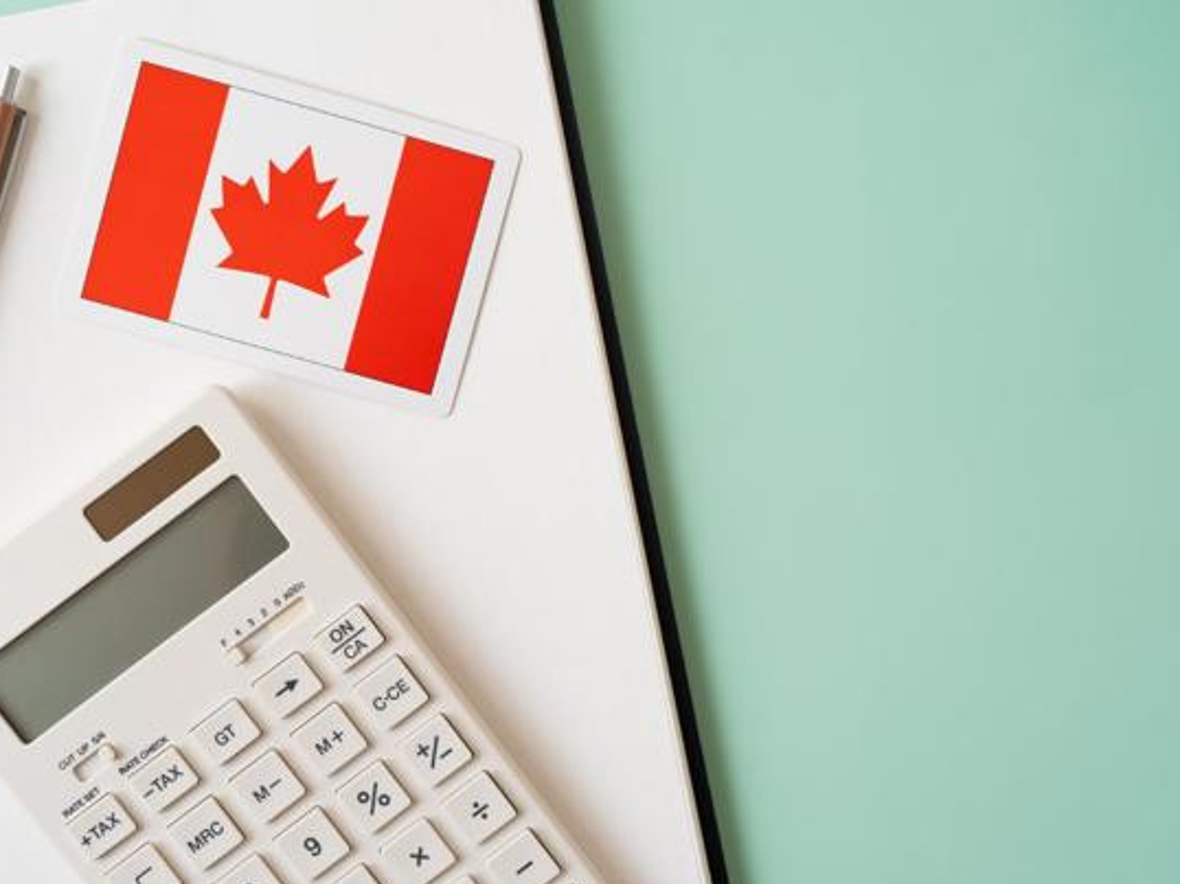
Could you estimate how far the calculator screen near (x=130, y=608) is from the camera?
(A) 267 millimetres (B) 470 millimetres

(B) 470 millimetres

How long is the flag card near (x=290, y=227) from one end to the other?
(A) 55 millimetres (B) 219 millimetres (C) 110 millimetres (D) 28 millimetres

(C) 110 millimetres

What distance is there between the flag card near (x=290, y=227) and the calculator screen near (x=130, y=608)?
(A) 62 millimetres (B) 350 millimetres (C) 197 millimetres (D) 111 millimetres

(D) 111 millimetres

